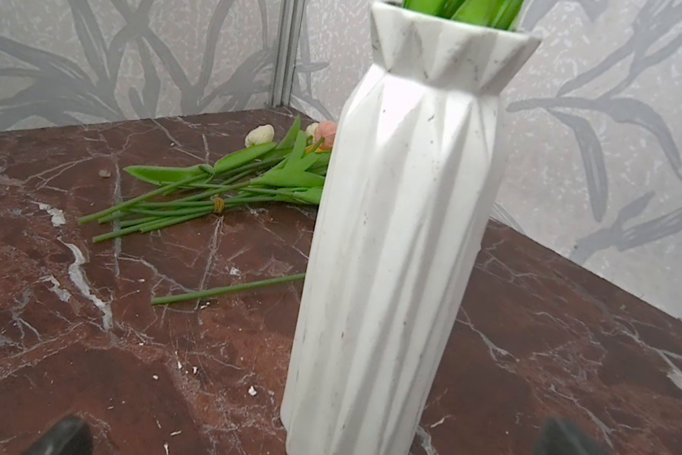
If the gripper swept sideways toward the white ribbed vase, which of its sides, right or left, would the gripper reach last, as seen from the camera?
Right
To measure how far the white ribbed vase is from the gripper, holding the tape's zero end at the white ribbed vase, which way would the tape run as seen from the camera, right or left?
Left
